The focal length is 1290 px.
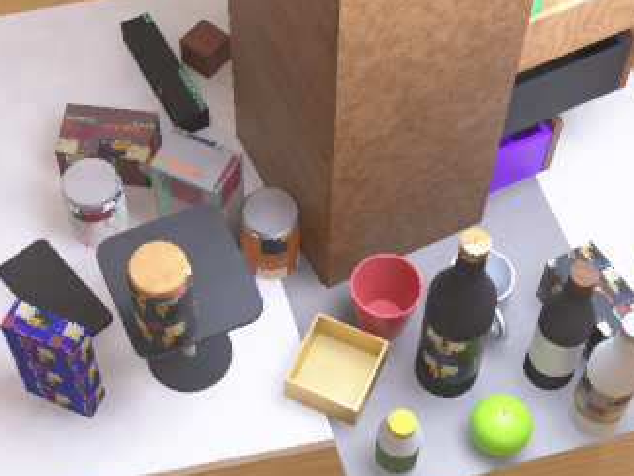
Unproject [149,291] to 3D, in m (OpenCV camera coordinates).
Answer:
(-0.165, 0.053, 1.265)

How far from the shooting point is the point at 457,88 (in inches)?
54.76

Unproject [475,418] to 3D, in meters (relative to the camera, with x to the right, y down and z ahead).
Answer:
(0.180, 0.207, 1.495)

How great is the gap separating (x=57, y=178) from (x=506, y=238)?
599mm

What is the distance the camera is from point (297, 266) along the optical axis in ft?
5.416

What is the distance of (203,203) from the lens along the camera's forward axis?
154.1 cm

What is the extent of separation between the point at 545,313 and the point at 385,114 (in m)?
0.297

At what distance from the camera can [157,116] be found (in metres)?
1.692

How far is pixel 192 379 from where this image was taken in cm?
155.9

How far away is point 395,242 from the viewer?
63.74 inches

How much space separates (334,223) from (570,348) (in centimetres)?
30.1

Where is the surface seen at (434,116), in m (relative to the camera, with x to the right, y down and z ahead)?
(0.127, -0.133, 1.414)

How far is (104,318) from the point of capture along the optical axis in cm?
159.9

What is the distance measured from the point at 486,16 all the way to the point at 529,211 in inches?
17.70

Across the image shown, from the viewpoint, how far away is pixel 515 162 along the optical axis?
1.658 m

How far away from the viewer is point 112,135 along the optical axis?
167.4 centimetres
